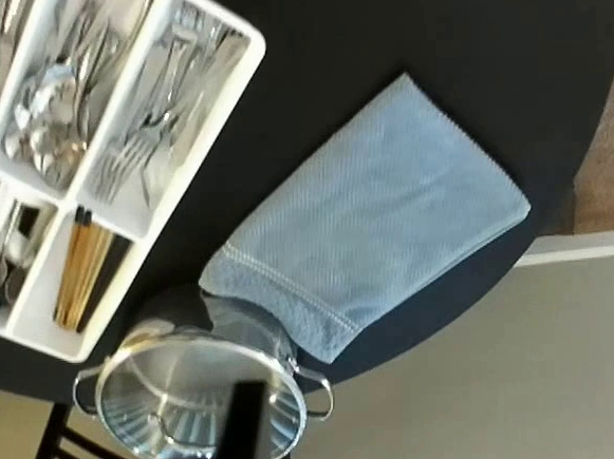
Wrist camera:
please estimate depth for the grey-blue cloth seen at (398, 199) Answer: Approximately 84.4 centimetres.
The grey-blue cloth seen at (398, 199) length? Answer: 30.9 centimetres, roughly.
